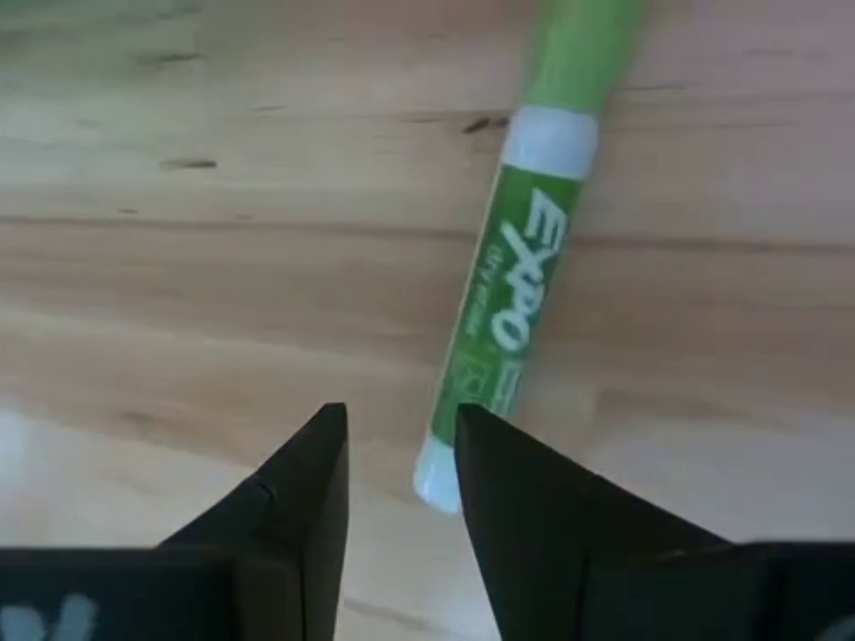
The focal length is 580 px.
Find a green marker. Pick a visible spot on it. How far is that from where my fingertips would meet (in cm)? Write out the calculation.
Where the fingertips would meet: pixel (401, 421), depth ≈ 10.9 cm
Green marker: pixel (508, 305), depth ≈ 11.4 cm
Ahead = object depth - fingertip depth = 11.4 - 10.9 = 0.5 cm
Right of the fingertips ≈ 2.2 cm
Down from the fingertips ≈ -2.2 cm
Straight-line distance = √(ahead² + right² + down²) = √(0.5² + 2.2² + (-2.2)²) = 3.2 cm
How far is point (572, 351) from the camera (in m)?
0.126
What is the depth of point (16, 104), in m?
0.166
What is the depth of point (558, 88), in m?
0.105
